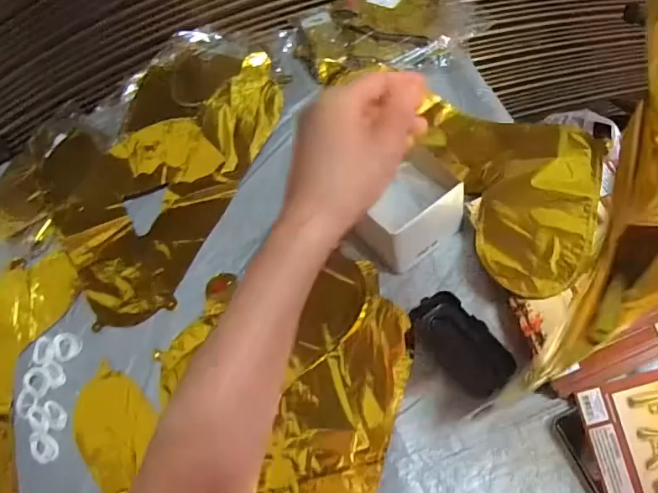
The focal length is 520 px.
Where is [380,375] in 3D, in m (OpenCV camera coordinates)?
(0.047, 0.122, 0.480)

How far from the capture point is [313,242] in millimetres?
308

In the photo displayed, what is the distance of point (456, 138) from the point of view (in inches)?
24.51

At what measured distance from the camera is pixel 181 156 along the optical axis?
0.679 meters

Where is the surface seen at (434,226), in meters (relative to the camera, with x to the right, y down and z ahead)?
(0.104, -0.020, 0.507)

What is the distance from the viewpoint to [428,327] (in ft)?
1.596

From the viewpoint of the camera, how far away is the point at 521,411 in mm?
433

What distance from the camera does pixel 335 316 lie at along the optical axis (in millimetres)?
519

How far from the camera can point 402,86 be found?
0.356 metres

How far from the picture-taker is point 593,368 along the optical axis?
1.355ft

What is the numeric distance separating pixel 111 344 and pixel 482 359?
0.415 metres

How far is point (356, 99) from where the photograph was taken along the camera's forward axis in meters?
0.330

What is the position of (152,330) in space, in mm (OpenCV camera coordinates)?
(-207, 87, 564)

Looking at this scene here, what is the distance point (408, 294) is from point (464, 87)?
1.028ft
